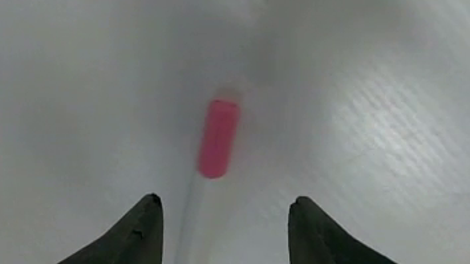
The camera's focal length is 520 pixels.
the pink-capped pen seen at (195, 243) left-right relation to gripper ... Left
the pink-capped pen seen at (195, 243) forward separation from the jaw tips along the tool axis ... 3 cm
